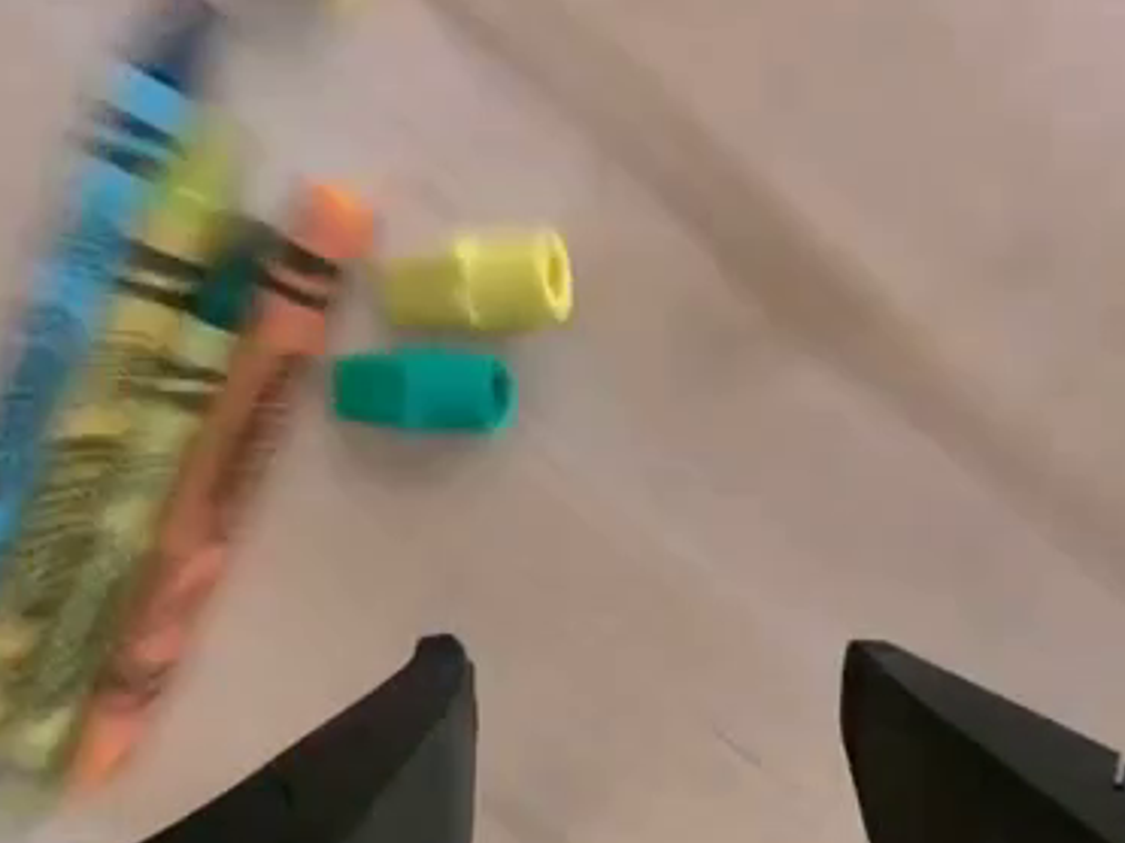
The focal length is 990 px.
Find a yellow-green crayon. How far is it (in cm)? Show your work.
Location: (174, 250)
Opposite edges: (52, 420), (125, 450)
Size in pixels = sqrt((125 - 52)^2 + (450 - 420)^2) = 79 px
Actual size: about 1.1 cm
Depth = focal length * actual size / size in pixels = 990 * 1.1 / 79 = 13.8 cm
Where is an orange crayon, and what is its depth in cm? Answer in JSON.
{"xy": [225, 462], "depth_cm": 13.5}
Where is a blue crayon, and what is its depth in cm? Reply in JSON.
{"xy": [137, 122], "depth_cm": 12.5}
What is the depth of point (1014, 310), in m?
0.127
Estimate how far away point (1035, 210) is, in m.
0.125
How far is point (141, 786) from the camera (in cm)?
14.6
